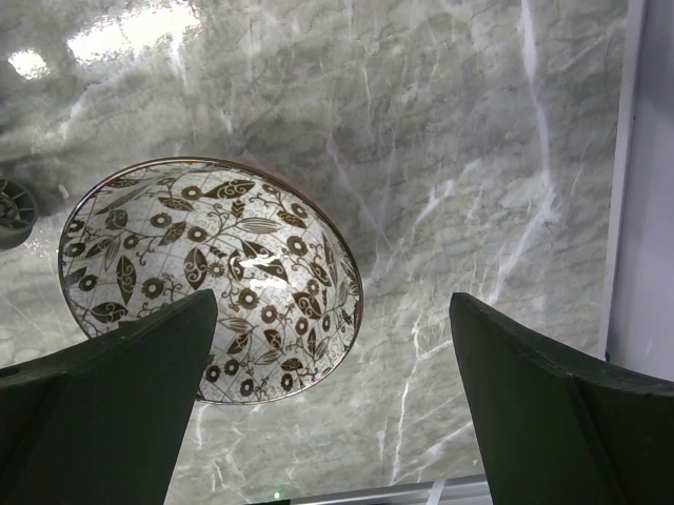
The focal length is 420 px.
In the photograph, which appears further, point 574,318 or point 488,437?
point 574,318

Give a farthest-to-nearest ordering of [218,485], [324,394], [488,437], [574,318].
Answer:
[218,485]
[324,394]
[574,318]
[488,437]

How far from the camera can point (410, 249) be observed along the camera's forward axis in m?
0.22

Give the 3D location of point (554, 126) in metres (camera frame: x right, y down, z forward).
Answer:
(0.094, -0.055, 0.184)

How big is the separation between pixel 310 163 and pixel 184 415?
119 millimetres

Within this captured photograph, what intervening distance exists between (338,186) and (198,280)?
0.279 feet

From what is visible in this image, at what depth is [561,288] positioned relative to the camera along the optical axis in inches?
8.97

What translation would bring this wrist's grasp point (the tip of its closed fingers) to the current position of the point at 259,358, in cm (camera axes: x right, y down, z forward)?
(-3.7, 3.4, 5.4)

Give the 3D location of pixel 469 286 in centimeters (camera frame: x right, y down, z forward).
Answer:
(6.8, 2.0, 22.8)

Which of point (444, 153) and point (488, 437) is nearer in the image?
point (488, 437)

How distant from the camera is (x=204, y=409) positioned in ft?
0.92

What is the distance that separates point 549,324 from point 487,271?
5.6 cm

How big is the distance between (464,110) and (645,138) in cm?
11.1

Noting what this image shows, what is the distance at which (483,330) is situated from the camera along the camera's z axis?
11.3cm

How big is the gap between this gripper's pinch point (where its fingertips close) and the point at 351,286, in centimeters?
1.7

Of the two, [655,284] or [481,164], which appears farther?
[655,284]

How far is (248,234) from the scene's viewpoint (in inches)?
7.94

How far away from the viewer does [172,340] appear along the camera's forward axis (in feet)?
0.37

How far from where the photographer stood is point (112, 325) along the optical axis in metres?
0.18

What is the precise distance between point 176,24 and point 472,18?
11.9 cm

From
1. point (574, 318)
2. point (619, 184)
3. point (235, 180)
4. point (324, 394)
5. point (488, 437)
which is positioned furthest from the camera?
point (324, 394)

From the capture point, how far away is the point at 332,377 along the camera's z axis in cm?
26.2

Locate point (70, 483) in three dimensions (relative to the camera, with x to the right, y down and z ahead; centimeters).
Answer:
(-5.1, 4.3, 7.5)

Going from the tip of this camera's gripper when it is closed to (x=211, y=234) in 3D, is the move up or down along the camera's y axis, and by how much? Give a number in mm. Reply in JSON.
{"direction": "up", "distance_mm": 26}

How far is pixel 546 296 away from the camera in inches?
9.06

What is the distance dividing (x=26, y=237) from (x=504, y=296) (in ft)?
0.81

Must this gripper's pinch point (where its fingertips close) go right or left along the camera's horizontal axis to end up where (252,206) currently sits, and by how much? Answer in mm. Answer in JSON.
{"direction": "left", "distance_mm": 38}
